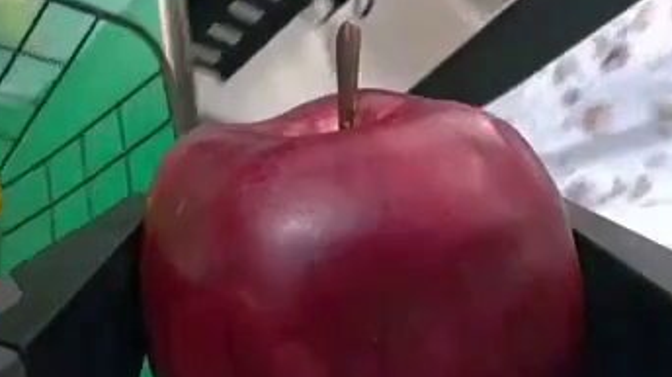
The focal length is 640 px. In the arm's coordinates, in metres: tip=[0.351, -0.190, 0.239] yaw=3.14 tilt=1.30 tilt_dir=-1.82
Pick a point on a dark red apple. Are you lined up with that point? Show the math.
Dark red apple: pixel (362, 278)
Where the gripper would land if it went straight down: below the image
Error right in the image ≈ -0.020 m
Error up in the image ≈ -0.030 m (measured in the arm's xy plane; from this camera angle, the point appears above the landing spot)
Image right, in the arm's axes = (cos(yaw), sin(yaw)) = (cos(3.14), sin(3.14)) = (-1.000, 0.002)
Image up, in the arm's axes = (-sin(yaw), cos(yaw)) = (-0.002, -1.000)
Move = error right × image right + error up × image up = -0.020 × (-1.000, 0.002) + (-0.030) × (-0.002, -1.000) = (0.020, 0.030) m
Target = tip + move = (0.351, -0.190) + (0.020, 0.030) = (0.371, -0.160) m
Distance to move = √(0.020² + 0.030²) = 0.036 m
Lined up (within 0.02 m)? 0.036 ≥ 0.02, so no
